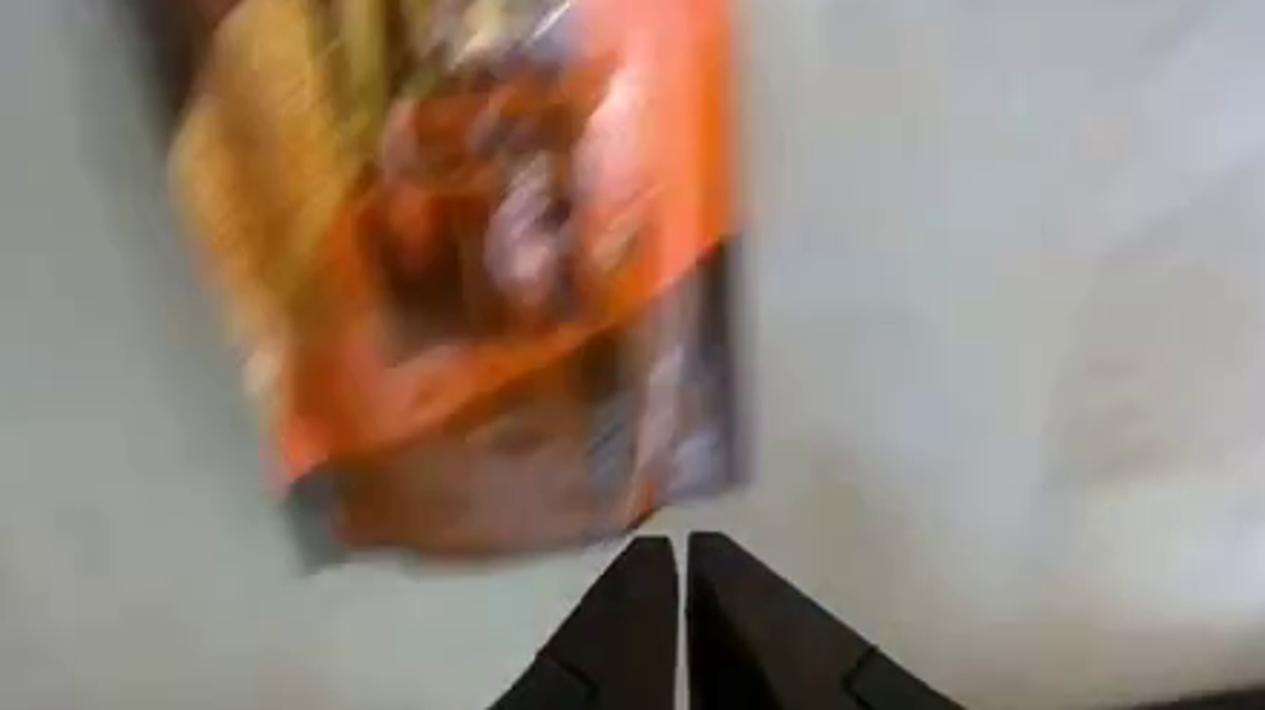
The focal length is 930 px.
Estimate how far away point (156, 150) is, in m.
0.128
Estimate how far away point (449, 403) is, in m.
0.136
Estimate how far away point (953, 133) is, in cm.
14.3
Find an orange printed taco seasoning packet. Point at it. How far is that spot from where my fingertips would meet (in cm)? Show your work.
Where the fingertips would meet: at (676, 564), depth ≈ 10.9 cm
Orange printed taco seasoning packet: at (455, 142), depth ≈ 12.0 cm
Ahead = object depth - fingertip depth = 12.0 - 10.9 = 1.1 cm
Right of the fingertips ≈ -2.7 cm
Down from the fingertips ≈ -5.2 cm
Total distance = √(ahead² + right² + down²) = √(1.1² + (-2.7)² + (-5.2)²) = 6.0 cm
